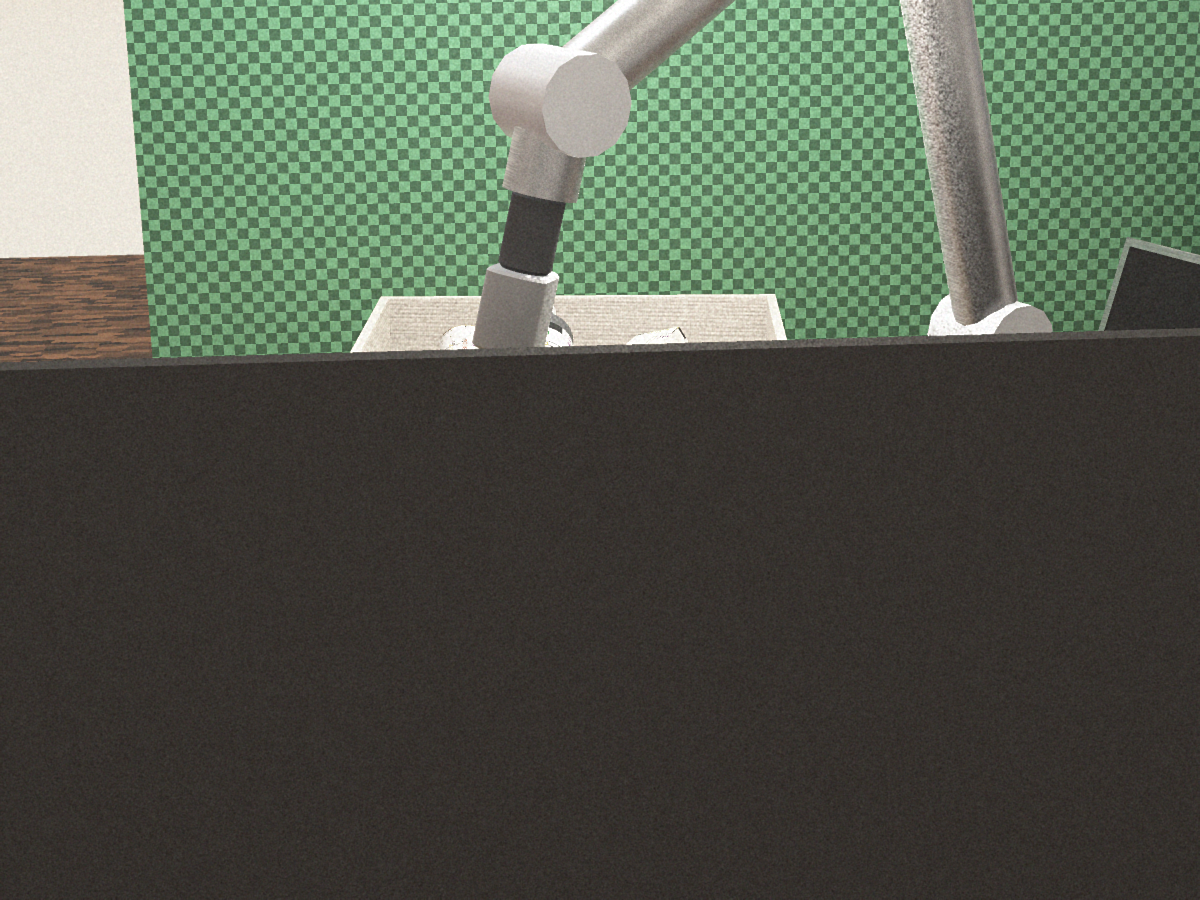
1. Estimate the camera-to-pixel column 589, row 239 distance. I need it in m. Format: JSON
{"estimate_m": 2.33}
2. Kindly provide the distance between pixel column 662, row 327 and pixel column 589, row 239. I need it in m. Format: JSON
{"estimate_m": 0.32}
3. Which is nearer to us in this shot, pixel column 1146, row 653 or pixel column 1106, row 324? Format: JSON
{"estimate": "pixel column 1146, row 653"}
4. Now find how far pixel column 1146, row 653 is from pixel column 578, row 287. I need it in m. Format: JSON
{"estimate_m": 1.09}
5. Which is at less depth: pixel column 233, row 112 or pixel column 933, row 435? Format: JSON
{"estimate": "pixel column 933, row 435"}
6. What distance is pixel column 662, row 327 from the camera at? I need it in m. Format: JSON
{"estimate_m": 2.04}
